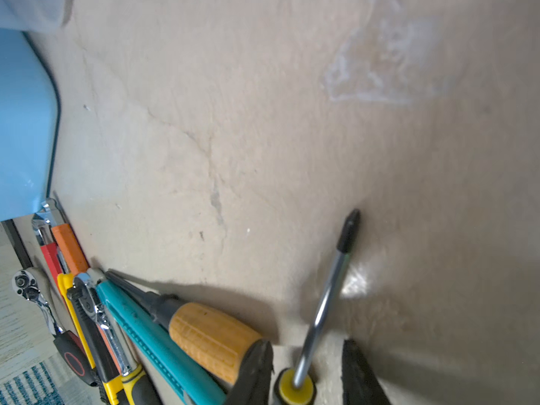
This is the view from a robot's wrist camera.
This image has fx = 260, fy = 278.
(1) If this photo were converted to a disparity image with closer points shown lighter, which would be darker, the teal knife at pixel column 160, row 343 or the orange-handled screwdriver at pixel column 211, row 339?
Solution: The teal knife.
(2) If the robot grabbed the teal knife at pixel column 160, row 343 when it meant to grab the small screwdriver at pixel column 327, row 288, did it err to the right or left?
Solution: Left.
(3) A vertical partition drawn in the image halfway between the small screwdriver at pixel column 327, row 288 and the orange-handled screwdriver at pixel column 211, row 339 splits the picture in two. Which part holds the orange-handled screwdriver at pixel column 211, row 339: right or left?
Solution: Left.
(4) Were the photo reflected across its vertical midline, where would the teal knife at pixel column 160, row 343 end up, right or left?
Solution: Right.
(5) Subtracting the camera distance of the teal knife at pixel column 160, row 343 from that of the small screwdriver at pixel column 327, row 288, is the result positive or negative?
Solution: Negative.
